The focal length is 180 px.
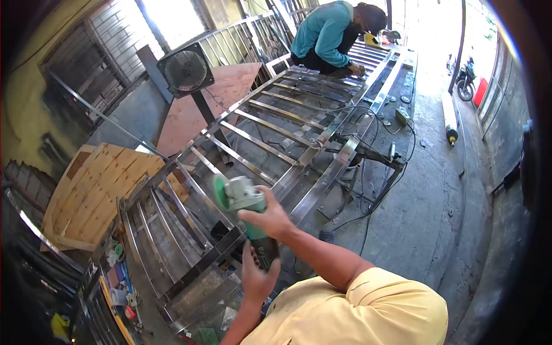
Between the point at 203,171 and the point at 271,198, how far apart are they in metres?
1.64

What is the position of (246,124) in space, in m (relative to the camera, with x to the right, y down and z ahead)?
(-0.208, -0.436, 1.854)

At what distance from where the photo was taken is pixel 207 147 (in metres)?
1.96

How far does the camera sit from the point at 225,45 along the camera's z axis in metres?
1.71

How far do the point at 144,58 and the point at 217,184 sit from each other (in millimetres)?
1740

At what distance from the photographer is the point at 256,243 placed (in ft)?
1.34

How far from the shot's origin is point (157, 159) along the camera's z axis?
149.9cm

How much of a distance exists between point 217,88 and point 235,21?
926 millimetres

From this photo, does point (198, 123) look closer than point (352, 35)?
No

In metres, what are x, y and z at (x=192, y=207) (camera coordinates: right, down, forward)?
(-0.694, 0.395, 1.542)

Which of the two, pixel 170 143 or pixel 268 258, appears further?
pixel 170 143

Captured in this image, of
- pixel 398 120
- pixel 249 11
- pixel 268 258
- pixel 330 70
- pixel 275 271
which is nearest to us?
pixel 275 271

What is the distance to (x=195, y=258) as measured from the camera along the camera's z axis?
65.7 centimetres

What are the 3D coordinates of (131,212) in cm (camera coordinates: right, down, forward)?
(-83.7, 29.2, 83.7)

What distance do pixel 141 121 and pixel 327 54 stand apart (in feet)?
6.02

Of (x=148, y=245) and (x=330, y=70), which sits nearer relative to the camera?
(x=148, y=245)

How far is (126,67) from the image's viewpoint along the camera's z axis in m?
1.13

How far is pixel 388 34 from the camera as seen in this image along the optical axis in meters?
1.46

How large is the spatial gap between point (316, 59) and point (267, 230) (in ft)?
3.58

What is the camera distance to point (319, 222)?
4.332 ft

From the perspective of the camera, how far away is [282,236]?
371 mm

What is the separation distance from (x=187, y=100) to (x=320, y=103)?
51.48 inches

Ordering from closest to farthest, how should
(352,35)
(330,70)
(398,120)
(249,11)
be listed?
(352,35)
(398,120)
(330,70)
(249,11)
